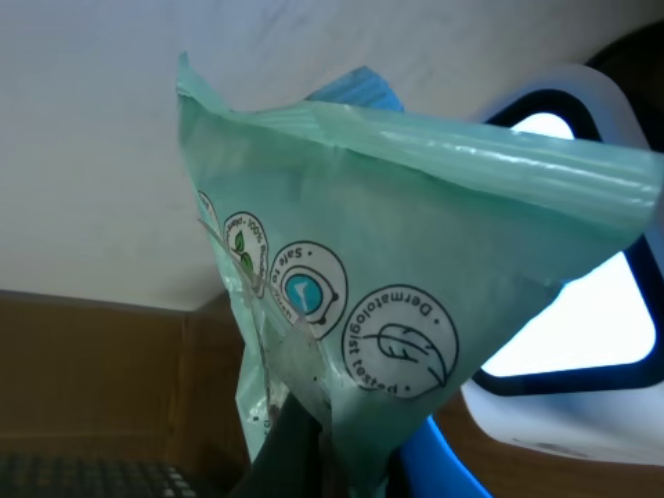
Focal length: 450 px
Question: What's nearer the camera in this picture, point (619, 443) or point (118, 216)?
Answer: Point (619, 443).

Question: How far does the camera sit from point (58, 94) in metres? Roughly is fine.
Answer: Maybe 0.26 m.

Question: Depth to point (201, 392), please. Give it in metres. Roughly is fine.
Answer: About 0.68 m.

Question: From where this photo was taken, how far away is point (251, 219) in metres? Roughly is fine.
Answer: That's 0.08 m.

